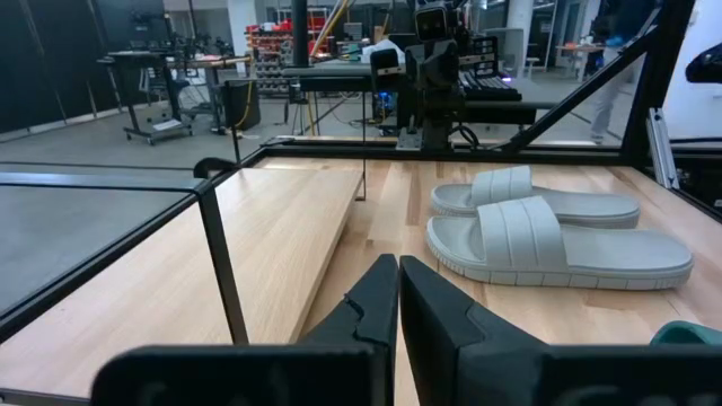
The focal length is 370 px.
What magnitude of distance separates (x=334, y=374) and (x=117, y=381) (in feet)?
0.071

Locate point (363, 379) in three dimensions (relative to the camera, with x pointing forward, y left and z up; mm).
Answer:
(35, 0, -17)

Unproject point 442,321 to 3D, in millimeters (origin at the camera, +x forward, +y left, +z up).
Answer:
(65, -14, -21)

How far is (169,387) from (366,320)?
35 mm

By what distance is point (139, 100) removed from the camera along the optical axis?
3999 mm

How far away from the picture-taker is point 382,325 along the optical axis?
0.209 ft

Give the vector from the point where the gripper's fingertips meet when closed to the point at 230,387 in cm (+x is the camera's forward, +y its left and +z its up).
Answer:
(-7.4, 2.3, 0.1)

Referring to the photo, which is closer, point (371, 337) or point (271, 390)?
point (271, 390)

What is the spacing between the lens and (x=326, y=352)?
35 mm

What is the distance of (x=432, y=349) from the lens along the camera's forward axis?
0.070 metres

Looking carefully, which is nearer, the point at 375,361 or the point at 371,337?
the point at 375,361

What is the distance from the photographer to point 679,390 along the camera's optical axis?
1.40 inches

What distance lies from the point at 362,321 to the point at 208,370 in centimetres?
3.4

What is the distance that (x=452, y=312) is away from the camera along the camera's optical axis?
0.069 metres

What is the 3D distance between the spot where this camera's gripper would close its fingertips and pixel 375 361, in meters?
0.075

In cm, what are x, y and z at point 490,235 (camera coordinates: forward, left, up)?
(36.2, -12.5, -3.0)

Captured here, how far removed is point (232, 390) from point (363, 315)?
0.035m

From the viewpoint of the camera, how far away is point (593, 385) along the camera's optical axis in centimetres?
3.5

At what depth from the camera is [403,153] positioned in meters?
0.762

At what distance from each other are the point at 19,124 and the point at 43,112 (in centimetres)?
22.8

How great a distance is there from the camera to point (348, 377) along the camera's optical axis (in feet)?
0.116
